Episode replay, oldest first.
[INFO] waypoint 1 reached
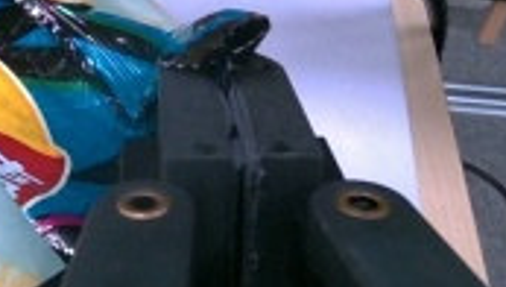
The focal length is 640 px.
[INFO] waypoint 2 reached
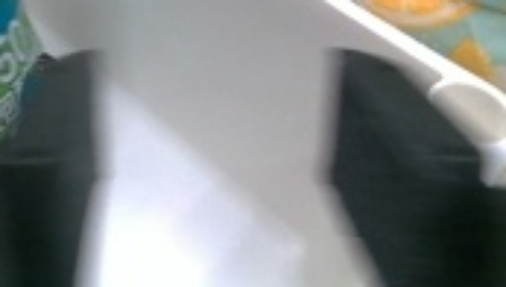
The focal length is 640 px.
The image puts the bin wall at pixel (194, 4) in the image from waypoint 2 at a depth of 0.17 meters.
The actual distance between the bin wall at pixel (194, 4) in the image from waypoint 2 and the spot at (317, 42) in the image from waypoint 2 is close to 0.04 meters.
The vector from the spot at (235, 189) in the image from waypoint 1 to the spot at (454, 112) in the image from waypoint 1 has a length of 1.30 meters.
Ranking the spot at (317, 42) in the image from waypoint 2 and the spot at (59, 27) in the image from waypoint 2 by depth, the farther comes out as the spot at (59, 27) in the image from waypoint 2.
